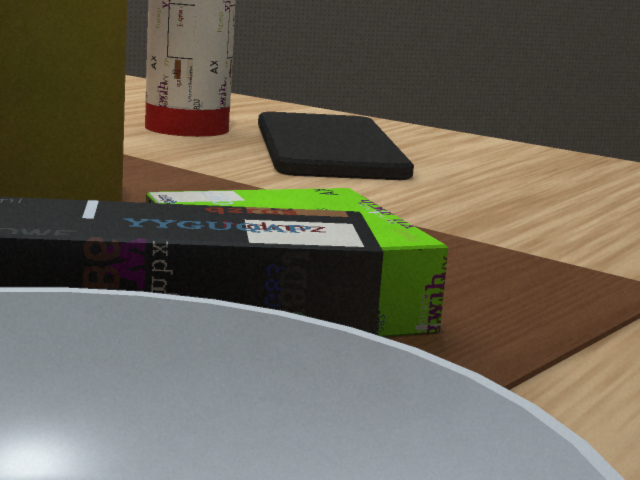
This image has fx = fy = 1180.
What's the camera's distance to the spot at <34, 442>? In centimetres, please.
23.7
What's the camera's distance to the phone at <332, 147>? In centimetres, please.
60.5
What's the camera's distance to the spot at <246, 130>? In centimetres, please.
68.1
